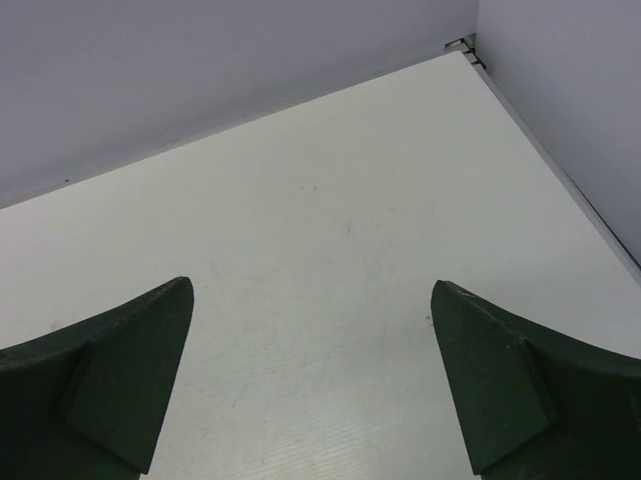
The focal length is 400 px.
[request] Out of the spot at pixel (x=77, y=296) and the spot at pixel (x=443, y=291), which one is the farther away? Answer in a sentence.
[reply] Of the pair the spot at pixel (x=77, y=296) and the spot at pixel (x=443, y=291), the one farther out is the spot at pixel (x=77, y=296).
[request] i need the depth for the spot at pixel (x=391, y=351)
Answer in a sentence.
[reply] The spot at pixel (x=391, y=351) is at a depth of 37.0cm.
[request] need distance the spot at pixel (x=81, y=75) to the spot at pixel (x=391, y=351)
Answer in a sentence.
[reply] Measured in 3D, the distance from the spot at pixel (x=81, y=75) to the spot at pixel (x=391, y=351) is 54.9cm.
